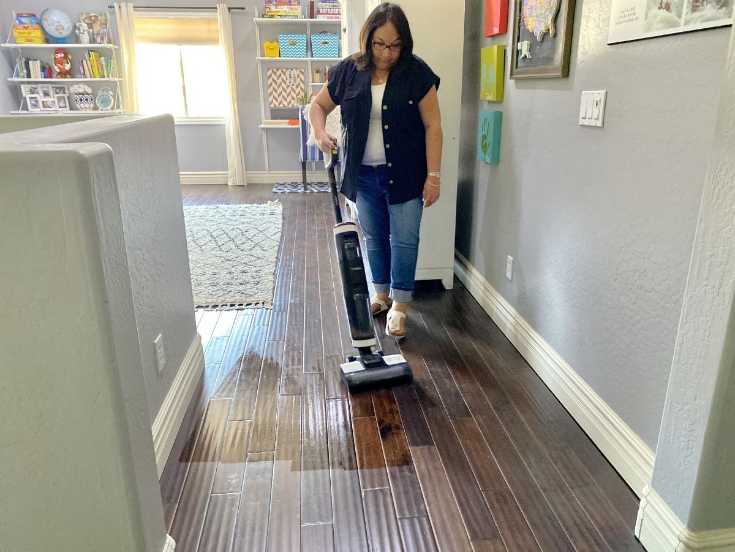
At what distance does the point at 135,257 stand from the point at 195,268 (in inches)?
81.3

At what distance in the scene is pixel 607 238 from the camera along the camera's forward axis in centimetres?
170

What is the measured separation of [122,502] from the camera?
41.9 inches

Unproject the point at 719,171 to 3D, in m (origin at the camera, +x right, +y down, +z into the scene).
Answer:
(0.72, -0.21, 1.10)

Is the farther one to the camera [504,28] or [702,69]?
[504,28]

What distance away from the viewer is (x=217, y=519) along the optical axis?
4.84 feet

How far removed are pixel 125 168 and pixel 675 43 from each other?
145 cm

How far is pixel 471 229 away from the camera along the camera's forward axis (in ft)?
10.1

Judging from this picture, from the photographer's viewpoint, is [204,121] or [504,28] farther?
[204,121]

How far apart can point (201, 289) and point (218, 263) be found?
1.67 ft

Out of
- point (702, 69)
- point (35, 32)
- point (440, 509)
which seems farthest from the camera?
point (35, 32)

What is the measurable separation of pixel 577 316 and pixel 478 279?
1080 millimetres

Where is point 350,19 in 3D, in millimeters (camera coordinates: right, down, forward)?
(-135, -2044, 4324)

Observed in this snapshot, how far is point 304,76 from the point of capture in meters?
6.45

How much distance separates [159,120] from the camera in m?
1.84

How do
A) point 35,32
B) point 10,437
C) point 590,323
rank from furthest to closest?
point 35,32 > point 590,323 > point 10,437

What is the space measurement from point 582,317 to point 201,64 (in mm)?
6158

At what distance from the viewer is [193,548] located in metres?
1.38

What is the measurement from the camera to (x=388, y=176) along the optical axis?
236cm

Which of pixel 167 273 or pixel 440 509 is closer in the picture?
pixel 440 509

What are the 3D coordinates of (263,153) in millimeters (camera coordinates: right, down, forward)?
(-1310, -1533, 6785)

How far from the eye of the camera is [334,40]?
20.5ft

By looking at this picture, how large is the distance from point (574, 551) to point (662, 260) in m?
0.78
